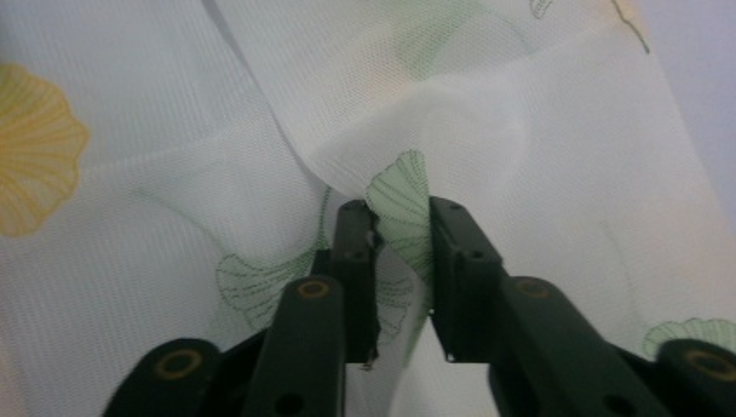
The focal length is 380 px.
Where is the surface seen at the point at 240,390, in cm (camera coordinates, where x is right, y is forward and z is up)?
(-2.0, 6.1, -2.9)

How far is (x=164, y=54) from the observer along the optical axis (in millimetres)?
112

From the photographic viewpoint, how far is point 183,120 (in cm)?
11.1

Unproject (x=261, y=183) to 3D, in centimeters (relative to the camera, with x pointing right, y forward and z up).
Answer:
(-2.7, 9.6, 0.6)

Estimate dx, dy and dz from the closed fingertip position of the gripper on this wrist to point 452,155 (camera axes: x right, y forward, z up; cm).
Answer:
(1.9, 1.2, 2.4)

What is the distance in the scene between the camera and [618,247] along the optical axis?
0.442ft

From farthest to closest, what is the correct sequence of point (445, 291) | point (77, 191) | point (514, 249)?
point (514, 249), point (77, 191), point (445, 291)

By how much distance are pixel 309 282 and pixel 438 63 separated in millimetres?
99

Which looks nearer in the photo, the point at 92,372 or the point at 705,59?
the point at 92,372

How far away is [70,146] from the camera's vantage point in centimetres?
10.2

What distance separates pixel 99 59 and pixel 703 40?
0.781 feet

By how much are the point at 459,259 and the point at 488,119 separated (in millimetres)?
70

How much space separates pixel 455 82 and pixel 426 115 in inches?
0.65

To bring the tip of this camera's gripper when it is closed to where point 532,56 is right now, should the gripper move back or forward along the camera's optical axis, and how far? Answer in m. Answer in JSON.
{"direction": "forward", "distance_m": 0.035}

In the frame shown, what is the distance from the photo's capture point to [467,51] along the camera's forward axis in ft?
0.437

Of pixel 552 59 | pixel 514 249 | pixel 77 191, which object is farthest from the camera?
pixel 552 59

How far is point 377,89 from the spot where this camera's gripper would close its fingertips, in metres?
0.046

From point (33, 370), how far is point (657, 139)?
8.72 inches

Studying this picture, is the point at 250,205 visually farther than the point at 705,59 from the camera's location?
No

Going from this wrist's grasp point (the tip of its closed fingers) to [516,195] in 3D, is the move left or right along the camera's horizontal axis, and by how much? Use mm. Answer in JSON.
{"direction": "right", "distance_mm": 40}

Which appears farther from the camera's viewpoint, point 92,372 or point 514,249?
point 514,249

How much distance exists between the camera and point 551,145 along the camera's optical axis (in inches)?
5.18

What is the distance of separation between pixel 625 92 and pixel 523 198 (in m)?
0.078

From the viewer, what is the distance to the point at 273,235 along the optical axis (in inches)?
3.72

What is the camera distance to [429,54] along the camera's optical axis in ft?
0.452

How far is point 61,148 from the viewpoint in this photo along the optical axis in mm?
101

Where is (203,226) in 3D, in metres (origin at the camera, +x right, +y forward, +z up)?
(-0.043, 0.099, -0.005)
